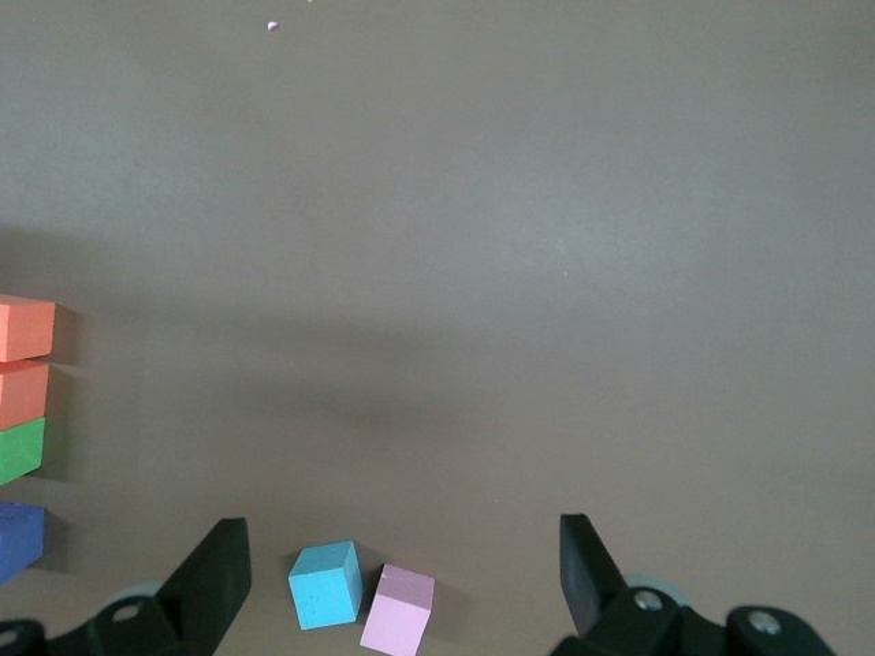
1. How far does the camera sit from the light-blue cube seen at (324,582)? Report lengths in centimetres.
54.5 centimetres.
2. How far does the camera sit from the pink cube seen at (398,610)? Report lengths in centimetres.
54.4 centimetres.
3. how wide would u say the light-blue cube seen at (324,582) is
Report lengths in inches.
Somewhere near 2.9 inches.
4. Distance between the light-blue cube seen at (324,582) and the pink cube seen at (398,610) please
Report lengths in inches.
Roughly 3.2 inches.
